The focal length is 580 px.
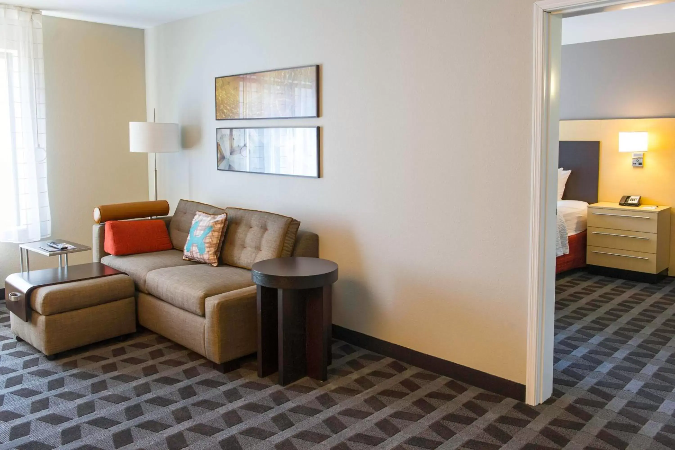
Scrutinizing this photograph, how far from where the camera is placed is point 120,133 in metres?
5.67

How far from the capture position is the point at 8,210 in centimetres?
486

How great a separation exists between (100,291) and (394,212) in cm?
201

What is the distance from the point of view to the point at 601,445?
2631 millimetres

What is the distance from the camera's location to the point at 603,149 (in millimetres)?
6277

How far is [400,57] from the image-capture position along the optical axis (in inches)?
136

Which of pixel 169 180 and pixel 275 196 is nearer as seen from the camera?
pixel 275 196

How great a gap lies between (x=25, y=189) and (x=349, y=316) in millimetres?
3041

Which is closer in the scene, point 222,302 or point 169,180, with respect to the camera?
point 222,302

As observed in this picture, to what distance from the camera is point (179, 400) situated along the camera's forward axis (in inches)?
121

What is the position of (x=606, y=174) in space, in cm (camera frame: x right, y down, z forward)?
(290, -55, 626)

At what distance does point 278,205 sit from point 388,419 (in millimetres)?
2037

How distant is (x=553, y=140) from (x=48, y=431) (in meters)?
2.85

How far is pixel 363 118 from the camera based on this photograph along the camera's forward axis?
3725 mm

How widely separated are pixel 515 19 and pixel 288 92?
1766 mm

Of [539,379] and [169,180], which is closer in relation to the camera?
[539,379]

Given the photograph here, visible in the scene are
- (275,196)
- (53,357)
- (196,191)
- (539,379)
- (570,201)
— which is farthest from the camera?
(570,201)

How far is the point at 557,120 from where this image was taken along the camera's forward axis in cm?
296

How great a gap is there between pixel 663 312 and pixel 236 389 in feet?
11.6

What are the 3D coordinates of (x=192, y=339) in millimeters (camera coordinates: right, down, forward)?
(-905, 712, 3609)

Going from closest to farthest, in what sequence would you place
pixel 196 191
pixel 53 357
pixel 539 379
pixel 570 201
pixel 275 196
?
pixel 539 379, pixel 53 357, pixel 275 196, pixel 196 191, pixel 570 201

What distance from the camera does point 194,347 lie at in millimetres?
3609

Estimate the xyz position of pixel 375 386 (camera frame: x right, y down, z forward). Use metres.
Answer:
(0.21, 0.91, 3.26)
